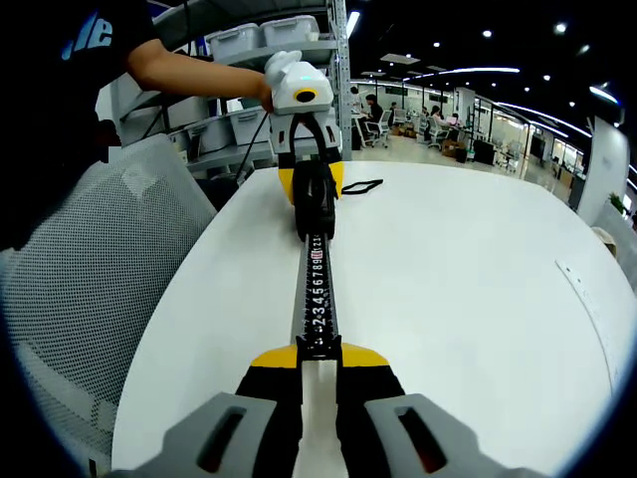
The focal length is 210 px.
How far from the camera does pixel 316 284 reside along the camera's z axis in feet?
0.53

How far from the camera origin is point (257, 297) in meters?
0.19

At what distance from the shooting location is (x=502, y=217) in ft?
0.95

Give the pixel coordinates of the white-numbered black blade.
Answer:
(317,289)

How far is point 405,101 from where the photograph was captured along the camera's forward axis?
4709mm

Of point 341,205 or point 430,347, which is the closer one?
point 430,347

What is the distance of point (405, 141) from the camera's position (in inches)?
179.96

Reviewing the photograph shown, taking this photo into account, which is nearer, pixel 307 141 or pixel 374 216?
pixel 374 216

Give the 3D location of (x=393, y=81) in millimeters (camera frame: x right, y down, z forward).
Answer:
(2092, -4858, 4513)

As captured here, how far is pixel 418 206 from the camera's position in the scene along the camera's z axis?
320mm

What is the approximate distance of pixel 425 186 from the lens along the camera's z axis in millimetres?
392

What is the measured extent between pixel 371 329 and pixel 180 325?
178mm

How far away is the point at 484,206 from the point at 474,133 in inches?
198.51

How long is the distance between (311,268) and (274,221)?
146 mm

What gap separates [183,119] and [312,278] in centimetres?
253.7

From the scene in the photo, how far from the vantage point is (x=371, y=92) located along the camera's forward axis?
4.77 metres

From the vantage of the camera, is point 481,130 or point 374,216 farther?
point 481,130

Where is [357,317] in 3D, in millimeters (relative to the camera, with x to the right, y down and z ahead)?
(30, 60, 169)
